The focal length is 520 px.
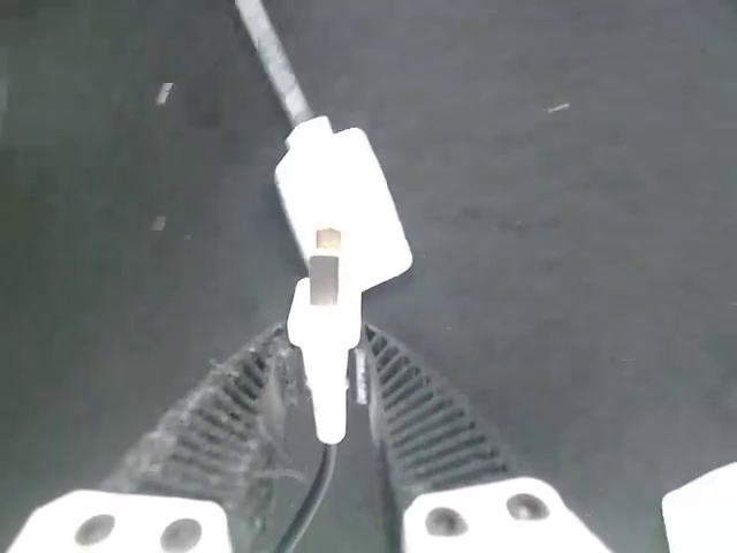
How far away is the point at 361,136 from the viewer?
17.2cm

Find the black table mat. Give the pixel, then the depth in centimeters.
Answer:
(575, 173), 20.3 centimeters

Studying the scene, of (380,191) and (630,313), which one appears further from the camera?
(630,313)

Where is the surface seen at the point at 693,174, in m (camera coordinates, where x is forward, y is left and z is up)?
(0.217, -0.137, 0.039)

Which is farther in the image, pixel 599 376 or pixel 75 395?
pixel 599 376

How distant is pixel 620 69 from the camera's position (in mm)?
205

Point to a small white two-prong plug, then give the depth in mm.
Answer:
(328, 323), 120 mm

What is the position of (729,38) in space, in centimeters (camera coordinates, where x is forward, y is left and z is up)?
(21.6, -15.3, 9.6)

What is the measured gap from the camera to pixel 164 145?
0.548 feet

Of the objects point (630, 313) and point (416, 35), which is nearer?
point (416, 35)

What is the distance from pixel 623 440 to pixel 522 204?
10.9 cm

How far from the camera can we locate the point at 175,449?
88 millimetres

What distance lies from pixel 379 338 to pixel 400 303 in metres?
0.070

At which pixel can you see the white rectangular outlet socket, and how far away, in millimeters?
(344,201), 171 millimeters

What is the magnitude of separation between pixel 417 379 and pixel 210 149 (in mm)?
108

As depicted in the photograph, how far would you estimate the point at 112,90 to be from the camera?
0.162m

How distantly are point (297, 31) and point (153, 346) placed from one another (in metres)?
0.114

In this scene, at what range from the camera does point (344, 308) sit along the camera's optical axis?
12.1cm

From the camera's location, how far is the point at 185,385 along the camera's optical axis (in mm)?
174

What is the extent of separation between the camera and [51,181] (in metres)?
0.160
